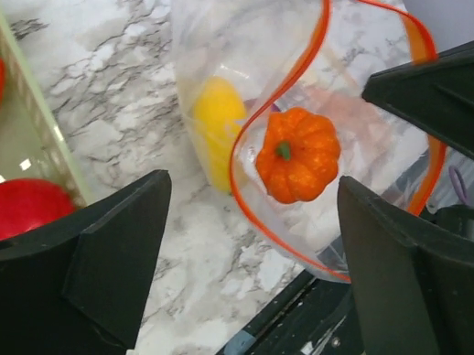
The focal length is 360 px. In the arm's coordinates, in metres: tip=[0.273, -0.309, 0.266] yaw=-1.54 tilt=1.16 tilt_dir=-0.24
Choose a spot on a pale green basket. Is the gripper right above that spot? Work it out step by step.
Pale green basket: pixel (26, 146)
Spot straight below the gripper: (129, 202)
Gap right in the picture ≈ -0.092 m
Gap up in the picture ≈ 0.047 m
Picture right, in the arm's axes = (cos(yaw), sin(yaw)) = (cos(-1.54), sin(-1.54)) = (0.031, -1.000)
Picture up, in the arm's axes = (-sin(yaw), cos(yaw)) = (1.000, 0.031)
Move = gap right × picture right + gap up × picture up = -0.092 × (0.031, -1.000) + 0.047 × (1.000, 0.031) = (0.044, 0.093) m
Target = tip + move = (0.273, -0.309) + (0.044, 0.093) = (0.317, -0.216) m
Length of the move = √(0.044² + 0.093²) = 0.103 m
Lined up (within 0.02 m)? 0.103 ≥ 0.02, so no
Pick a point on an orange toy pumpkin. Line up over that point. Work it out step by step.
Orange toy pumpkin: pixel (296, 162)
Spot straight below the gripper: (129, 202)
Gap right in the picture ≈ 0.096 m
Gap up in the picture ≈ 0.028 m
Picture right, in the arm's axes = (cos(yaw), sin(yaw)) = (cos(-1.54), sin(-1.54)) = (0.031, -1.000)
Picture up, in the arm's axes = (-sin(yaw), cos(yaw)) = (1.000, 0.031)
Move = gap right × picture right + gap up × picture up = 0.096 × (0.031, -1.000) + 0.028 × (1.000, 0.031) = (0.031, -0.095) m
Target = tip + move = (0.273, -0.309) + (0.031, -0.095) = (0.304, -0.404) m
Length of the move = √(0.031² + (-0.095)²) = 0.100 m
Lined up before moving (within 0.02 m)? 0.100 ≥ 0.02, so no
